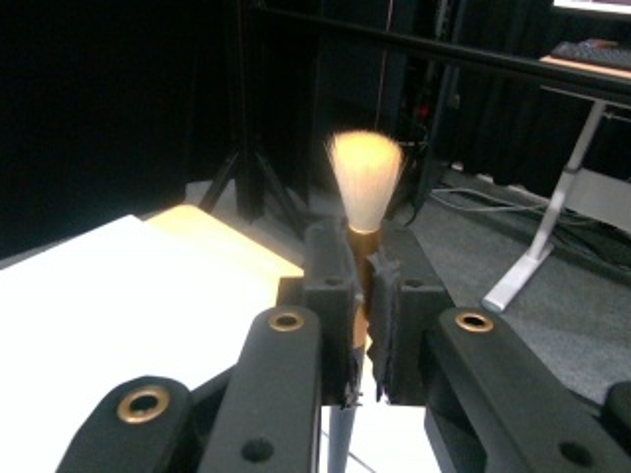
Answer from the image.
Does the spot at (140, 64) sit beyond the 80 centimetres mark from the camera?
Yes

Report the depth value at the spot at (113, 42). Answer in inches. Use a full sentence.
In camera coordinates, the spot at (113, 42) has a depth of 44.4 inches.

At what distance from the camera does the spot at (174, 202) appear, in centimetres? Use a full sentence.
Relative to the camera, the spot at (174, 202) sits at a depth of 155.4 centimetres.

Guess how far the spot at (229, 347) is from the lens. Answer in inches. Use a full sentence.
Relative to the camera, the spot at (229, 347) sits at a depth of 17.5 inches.

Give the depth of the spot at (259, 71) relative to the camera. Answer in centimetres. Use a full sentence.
Relative to the camera, the spot at (259, 71) sits at a depth of 145.7 centimetres.

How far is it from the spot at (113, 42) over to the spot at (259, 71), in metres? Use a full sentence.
The spot at (113, 42) and the spot at (259, 71) sit about 0.479 metres from each other.

